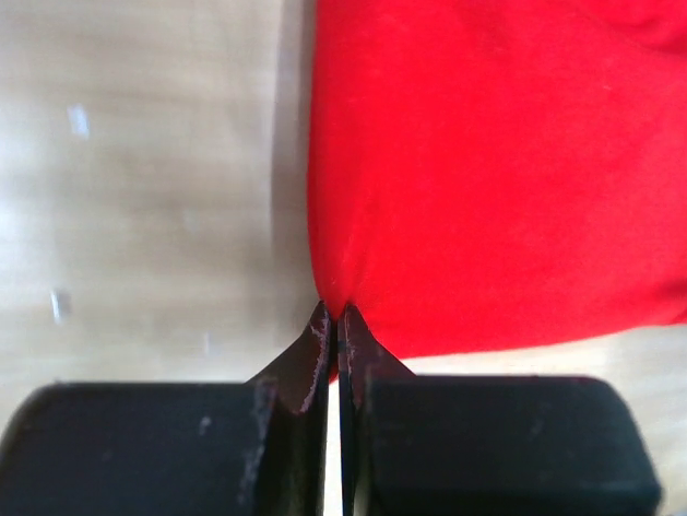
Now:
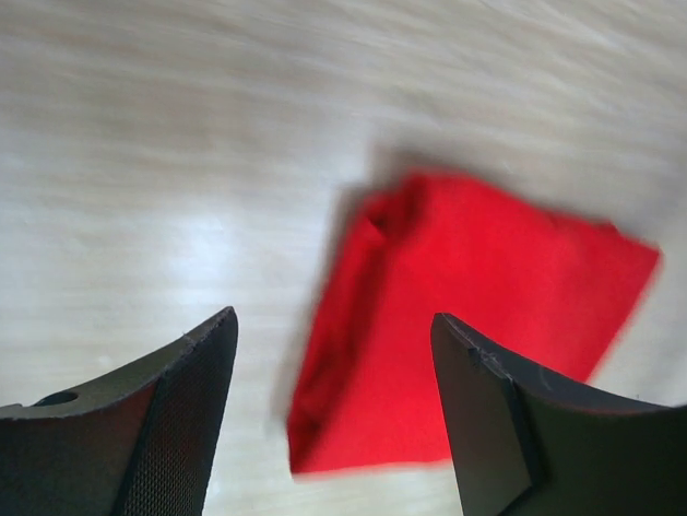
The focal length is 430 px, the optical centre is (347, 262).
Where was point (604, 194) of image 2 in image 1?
out of view
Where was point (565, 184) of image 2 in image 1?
out of view
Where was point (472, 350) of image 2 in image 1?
on the gripper
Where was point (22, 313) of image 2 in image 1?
out of view
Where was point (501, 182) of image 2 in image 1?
out of view
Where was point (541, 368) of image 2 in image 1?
on the gripper
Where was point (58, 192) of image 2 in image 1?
out of view
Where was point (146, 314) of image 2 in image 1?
out of view
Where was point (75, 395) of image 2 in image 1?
on the gripper
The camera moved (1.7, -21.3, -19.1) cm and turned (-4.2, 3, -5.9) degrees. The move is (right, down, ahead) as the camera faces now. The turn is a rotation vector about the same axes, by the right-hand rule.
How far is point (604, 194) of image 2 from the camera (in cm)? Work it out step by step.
Match in image 1: out of view, so can't triangulate
Estimated depth ≈ 29.6 cm
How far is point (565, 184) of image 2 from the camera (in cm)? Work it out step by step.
Match in image 1: out of view, so can't triangulate
Estimated depth ≈ 27.9 cm
